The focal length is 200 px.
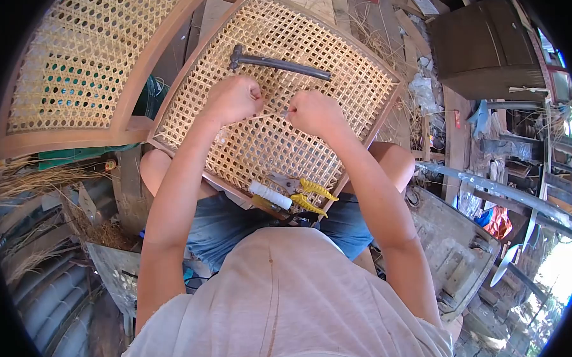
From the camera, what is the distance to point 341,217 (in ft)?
1.570

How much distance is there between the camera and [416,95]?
1.032m

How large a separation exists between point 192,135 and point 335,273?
0.301 meters

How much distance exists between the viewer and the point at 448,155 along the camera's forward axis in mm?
1029

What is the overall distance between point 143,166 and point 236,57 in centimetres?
32.3

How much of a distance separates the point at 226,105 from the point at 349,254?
456mm

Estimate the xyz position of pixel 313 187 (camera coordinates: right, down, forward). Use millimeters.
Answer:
(61, 20, 436)

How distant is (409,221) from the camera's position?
260 mm

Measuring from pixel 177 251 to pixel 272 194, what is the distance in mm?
237

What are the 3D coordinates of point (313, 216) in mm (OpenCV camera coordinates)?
(68, 95, 475)

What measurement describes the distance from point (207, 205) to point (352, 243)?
0.380 m

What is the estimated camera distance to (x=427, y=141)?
1044 mm

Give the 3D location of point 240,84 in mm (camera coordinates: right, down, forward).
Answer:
(-77, -160, 298)

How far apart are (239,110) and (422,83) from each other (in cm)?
132.2

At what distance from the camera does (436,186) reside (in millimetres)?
1179

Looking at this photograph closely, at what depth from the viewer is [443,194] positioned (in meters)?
1.073

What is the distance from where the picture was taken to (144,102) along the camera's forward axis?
481 millimetres

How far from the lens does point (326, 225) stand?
1.580ft
